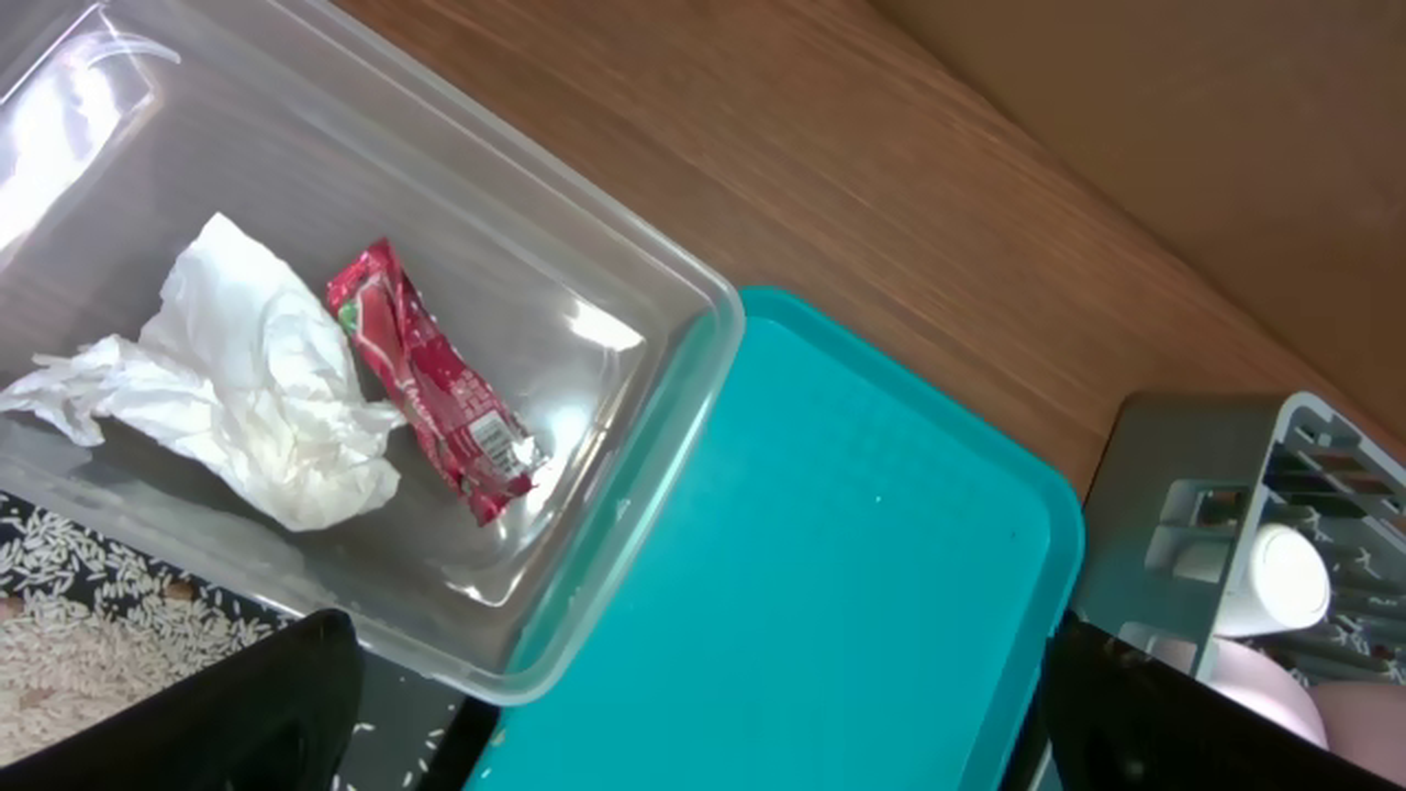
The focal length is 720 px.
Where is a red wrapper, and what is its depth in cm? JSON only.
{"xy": [431, 385], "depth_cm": 32.0}
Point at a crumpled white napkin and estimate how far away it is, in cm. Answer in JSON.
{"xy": [253, 372], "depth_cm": 29.2}
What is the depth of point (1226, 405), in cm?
44.2
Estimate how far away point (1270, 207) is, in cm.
45.5
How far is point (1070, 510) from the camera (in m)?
0.460
